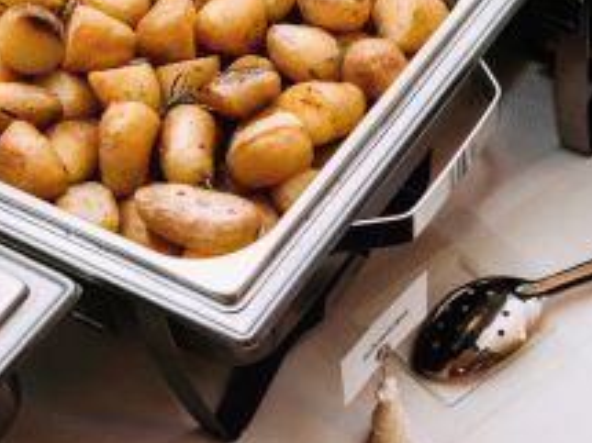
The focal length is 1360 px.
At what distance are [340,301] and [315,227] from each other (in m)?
0.30

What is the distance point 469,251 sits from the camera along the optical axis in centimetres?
140

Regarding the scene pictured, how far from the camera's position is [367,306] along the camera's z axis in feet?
4.47

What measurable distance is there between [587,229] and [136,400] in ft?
1.64

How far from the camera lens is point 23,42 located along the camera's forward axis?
3.94ft

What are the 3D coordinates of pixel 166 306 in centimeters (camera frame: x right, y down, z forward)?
(-10, 6, 104)

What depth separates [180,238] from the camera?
3.56ft

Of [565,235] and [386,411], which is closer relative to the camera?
[386,411]

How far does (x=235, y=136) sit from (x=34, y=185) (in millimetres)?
174

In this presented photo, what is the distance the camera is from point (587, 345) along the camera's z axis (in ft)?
4.31

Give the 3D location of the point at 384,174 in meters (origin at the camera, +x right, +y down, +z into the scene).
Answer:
(0.07, -0.04, 1.12)

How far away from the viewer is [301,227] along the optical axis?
3.55ft

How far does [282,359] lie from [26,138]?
32 centimetres

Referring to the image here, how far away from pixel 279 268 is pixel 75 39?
31 centimetres

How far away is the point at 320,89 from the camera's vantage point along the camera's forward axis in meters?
1.17

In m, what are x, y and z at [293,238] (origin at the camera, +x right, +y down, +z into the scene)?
(0.00, 0.01, 1.07)

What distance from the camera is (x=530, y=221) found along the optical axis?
1.43 m

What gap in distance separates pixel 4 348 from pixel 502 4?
549 millimetres

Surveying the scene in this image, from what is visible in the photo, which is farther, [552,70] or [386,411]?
[552,70]

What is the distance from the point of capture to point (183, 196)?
43.3 inches
